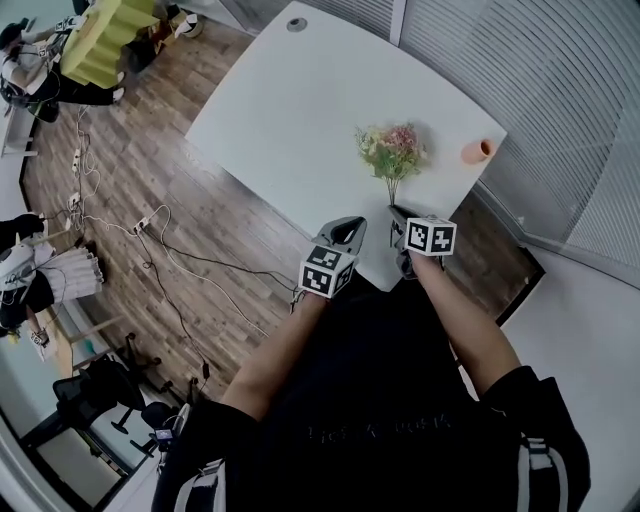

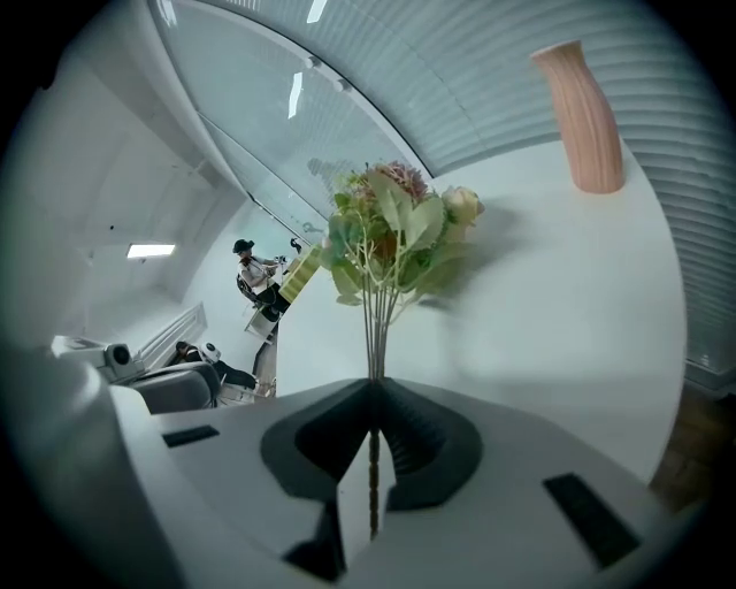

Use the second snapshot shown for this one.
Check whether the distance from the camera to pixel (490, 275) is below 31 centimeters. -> yes
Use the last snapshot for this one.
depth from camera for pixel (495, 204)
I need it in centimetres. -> 17.4
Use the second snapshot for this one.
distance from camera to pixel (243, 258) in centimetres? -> 166.6
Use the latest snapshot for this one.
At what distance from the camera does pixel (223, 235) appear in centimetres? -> 276.7
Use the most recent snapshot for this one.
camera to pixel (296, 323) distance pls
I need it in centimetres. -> 43.5
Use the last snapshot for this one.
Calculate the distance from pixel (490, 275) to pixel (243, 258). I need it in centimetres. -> 221.4
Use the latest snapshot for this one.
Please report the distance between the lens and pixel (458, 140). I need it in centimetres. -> 27.1
